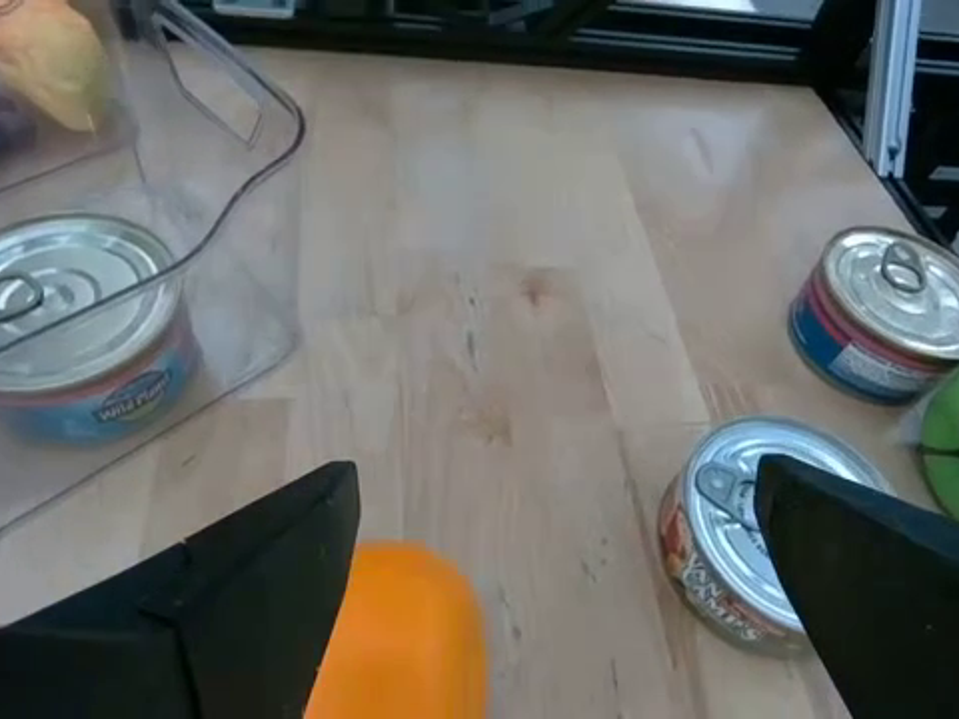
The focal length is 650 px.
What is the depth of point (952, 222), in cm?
61.5
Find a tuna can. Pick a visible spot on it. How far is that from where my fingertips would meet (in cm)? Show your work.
Where the fingertips would meet: at (554, 479), depth ≈ 11.0 cm
Tuna can: at (82, 386), depth ≈ 21.2 cm
Forward = object depth − fingertip depth = 21.2 − 11.0 = 10.2 cm
Right of the fingertips ≈ -14.6 cm
Down from the fingertips ≈ -1.2 cm
Total distance = √(forward² + right² + down²) = √(10.2² + (-14.6)² + (-1.2)²) = 17.9 cm
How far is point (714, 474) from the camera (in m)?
0.24
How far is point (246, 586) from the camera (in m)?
0.07
